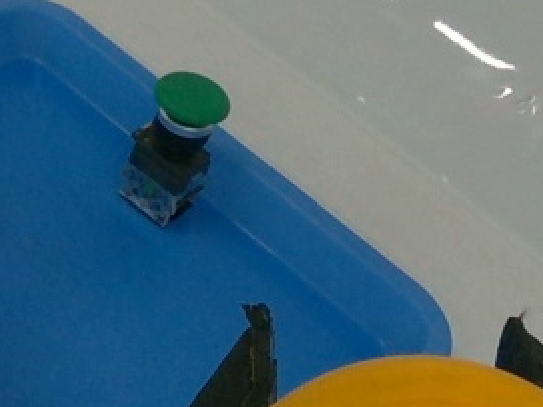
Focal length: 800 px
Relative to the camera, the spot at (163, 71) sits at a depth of 53.6 centimetres.
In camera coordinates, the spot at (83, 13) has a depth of 55.1 centimetres.
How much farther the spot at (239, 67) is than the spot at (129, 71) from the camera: 10.9 centimetres.
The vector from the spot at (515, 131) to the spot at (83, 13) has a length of 31.0 centimetres.
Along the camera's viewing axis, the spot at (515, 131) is 54.4 centimetres out.
